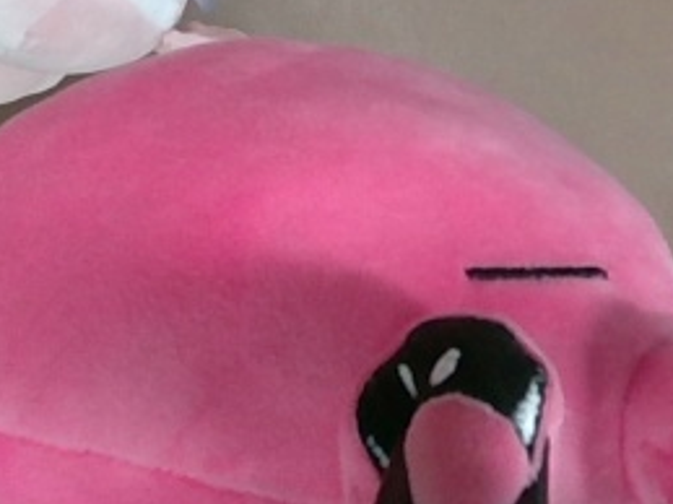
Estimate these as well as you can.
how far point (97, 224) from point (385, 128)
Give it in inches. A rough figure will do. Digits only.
2

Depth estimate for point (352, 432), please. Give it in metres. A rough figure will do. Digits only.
0.17

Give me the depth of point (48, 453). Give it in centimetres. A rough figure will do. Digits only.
19

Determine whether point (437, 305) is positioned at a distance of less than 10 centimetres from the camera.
Nope

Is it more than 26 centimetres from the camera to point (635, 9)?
Yep

